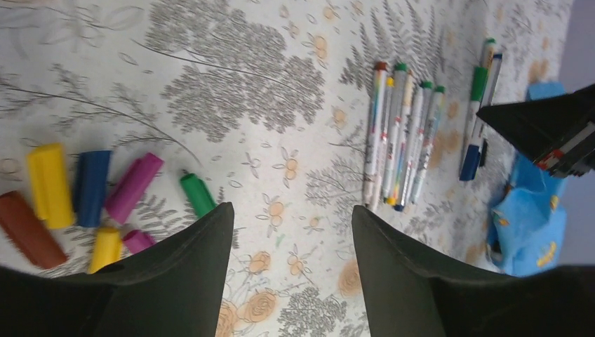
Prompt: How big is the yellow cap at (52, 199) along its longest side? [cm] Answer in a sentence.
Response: The maximum extent of the yellow cap at (52, 199) is roughly 4.1cm.

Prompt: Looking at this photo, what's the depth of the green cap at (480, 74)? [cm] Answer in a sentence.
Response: From the viewpoint of this photo, the green cap at (480, 74) is 36.3cm away.

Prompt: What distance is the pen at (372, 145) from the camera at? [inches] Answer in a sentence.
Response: From the viewpoint of this photo, the pen at (372, 145) is 10.8in away.

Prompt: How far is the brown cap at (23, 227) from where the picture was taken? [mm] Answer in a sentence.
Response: The distance between the lens and the brown cap at (23, 227) is 142mm.

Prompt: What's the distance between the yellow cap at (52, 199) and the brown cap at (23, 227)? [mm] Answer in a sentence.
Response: The distance from the yellow cap at (52, 199) to the brown cap at (23, 227) is 18mm.

